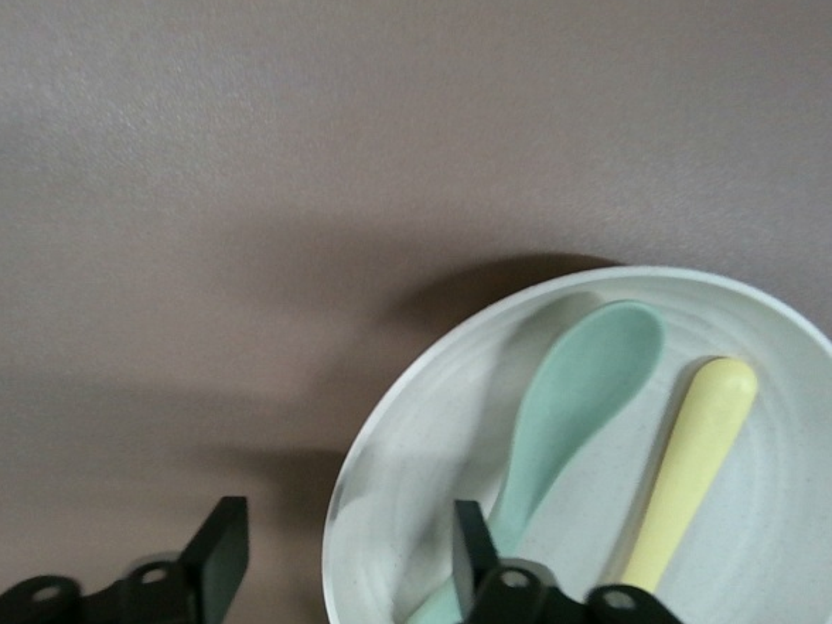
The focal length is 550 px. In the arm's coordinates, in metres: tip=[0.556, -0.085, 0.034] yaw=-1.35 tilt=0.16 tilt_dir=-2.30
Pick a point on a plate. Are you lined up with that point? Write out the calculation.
Plate: pixel (744, 580)
Where the gripper would land: (346, 505)
Error right in the picture: about 0.164 m
Error up in the picture: about -0.053 m
Picture right, in the arm's axes = (cos(yaw), sin(yaw)) = (cos(-1.35), sin(-1.35)) = (0.219, -0.976)
Picture up, in the arm's axes = (-sin(yaw), cos(yaw)) = (0.976, 0.219)
Move = error right * picture right + error up * picture up = 0.164 * (0.219, -0.976) + (-0.053) * (0.976, 0.219) = (-0.016, -0.172) m
Goal = tip + move = (0.556, -0.085) + (-0.016, -0.172) = (0.540, -0.257) m
Length of the move = sqrt((-0.016)^2 + (-0.172)^2) = 0.173 m
Lined up (within 0.02 m)? 0.173 >= 0.02, so no
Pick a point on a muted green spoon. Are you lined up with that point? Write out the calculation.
Muted green spoon: pixel (600, 361)
Where the gripper would land: (346, 505)
Error right in the picture: about 0.087 m
Error up in the picture: about 0.048 m
Picture right, in the arm's axes = (cos(yaw), sin(yaw)) = (cos(-1.35), sin(-1.35)) = (0.219, -0.976)
Picture up, in the arm's axes = (-sin(yaw), cos(yaw)) = (0.976, 0.219)
Move = error right * picture right + error up * picture up = 0.087 * (0.219, -0.976) + 0.048 * (0.976, 0.219) = (0.066, -0.074) m
Goal = tip + move = (0.556, -0.085) + (0.066, -0.074) = (0.622, -0.159) m
Length of the move = sqrt(0.066^2 + (-0.074)^2) = 0.099 m
Lined up (within 0.02 m)? 0.099 >= 0.02, so no
